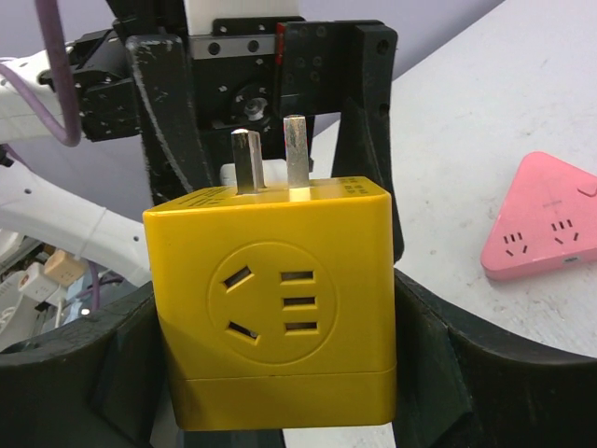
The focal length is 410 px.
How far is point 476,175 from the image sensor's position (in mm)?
500

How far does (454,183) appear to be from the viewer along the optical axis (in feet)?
1.676

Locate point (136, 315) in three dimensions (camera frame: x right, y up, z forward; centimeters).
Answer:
(-3.7, -2.1, 9.2)

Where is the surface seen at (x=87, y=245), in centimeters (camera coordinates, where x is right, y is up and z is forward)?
(-23.8, -2.5, 45.1)

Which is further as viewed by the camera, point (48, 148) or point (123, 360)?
point (48, 148)

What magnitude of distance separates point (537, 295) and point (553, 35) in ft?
1.347

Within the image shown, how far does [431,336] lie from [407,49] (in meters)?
0.740

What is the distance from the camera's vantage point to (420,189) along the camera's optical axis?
0.537 meters

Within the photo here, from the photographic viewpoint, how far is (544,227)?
14.84 inches

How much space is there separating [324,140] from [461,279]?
1.287ft

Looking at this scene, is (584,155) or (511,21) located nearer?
(584,155)

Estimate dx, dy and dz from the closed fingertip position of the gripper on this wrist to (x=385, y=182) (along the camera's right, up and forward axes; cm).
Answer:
(5.1, 4.0, 6.7)

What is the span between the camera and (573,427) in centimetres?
4.9

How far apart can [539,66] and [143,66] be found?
570 millimetres

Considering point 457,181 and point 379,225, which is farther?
point 457,181

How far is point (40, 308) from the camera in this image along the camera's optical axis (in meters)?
0.986

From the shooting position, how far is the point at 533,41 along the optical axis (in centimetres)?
58.6

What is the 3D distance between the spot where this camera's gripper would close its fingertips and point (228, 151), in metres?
0.098

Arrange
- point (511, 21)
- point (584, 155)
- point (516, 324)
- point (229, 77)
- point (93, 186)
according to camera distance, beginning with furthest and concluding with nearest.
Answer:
point (93, 186), point (511, 21), point (584, 155), point (516, 324), point (229, 77)

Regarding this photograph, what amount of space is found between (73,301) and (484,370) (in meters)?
0.942

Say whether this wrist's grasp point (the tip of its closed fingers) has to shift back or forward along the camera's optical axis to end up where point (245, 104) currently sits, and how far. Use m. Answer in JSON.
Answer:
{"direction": "forward", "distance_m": 0.066}

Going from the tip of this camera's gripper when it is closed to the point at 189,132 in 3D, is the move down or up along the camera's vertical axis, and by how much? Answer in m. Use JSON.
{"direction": "up", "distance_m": 0.058}

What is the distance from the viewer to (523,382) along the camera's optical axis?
0.054m

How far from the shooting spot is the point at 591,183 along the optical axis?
0.369m

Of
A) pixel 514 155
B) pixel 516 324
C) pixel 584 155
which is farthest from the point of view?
pixel 514 155

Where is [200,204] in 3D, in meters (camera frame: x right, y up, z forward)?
(-0.024, 0.005, 0.097)

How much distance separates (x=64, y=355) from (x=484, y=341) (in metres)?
0.075
